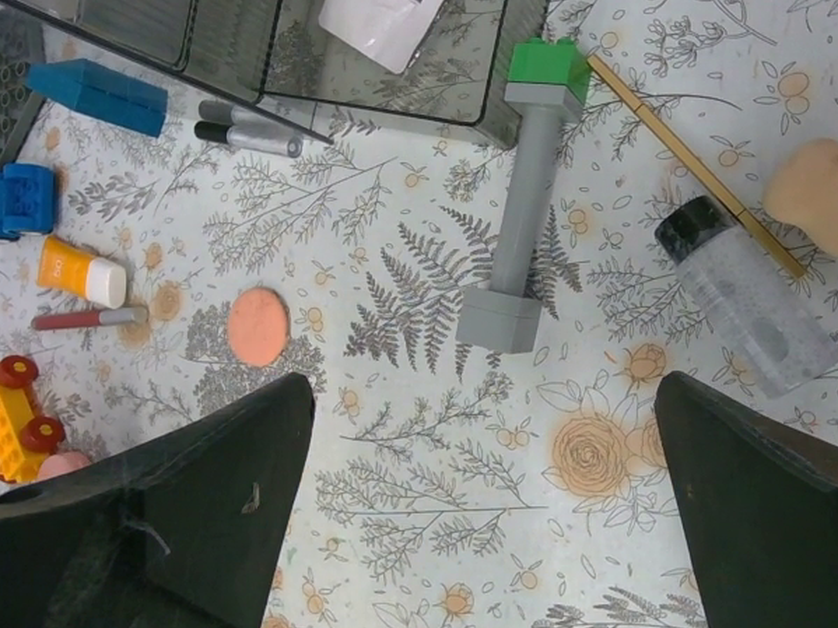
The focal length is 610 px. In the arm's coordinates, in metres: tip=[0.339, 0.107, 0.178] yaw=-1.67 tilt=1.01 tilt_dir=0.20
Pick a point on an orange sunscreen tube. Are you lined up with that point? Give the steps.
Orange sunscreen tube: pixel (79, 273)
Going straight down, the gripper lands at: (633, 367)
Offset right in the picture ≈ -0.419 m
Offset up in the picture ≈ 0.069 m
Picture right, in the arm's axes = (cos(yaw), sin(yaw)) = (cos(-1.67), sin(-1.67)) = (-0.099, -0.995)
Picture up, in the arm's axes = (-sin(yaw), cos(yaw)) = (0.995, -0.099)
Move = offset right · picture right + offset up · picture up = -0.419 · (-0.099, -0.995) + 0.069 · (0.995, -0.099) = (0.110, 0.410) m
New position = tip + move = (0.339, 0.107) + (0.110, 0.410) = (0.449, 0.517) m
Distance to move = √(0.110² + 0.410²) = 0.424 m
Lined up (within 0.02 m)? 0.424 ≥ 0.02, so no
